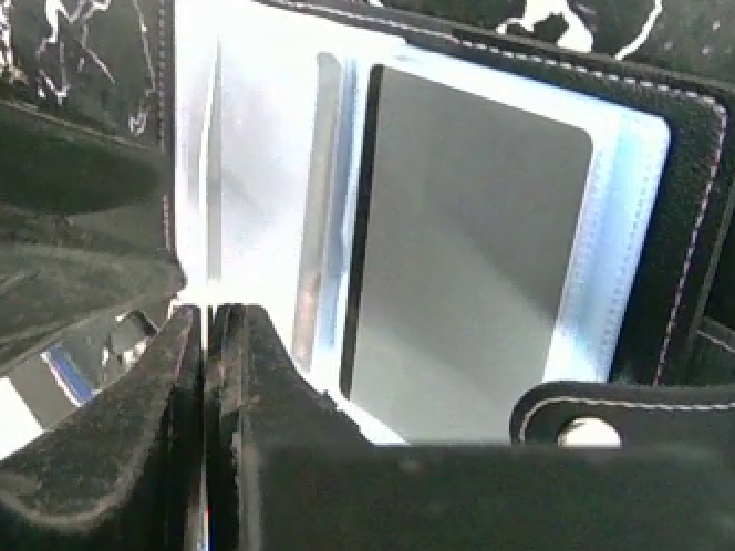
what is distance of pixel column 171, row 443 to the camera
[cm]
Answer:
9.5cm
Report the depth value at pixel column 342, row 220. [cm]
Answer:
20.1cm
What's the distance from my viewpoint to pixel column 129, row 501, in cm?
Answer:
6.3cm
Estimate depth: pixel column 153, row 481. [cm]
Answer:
7.8cm
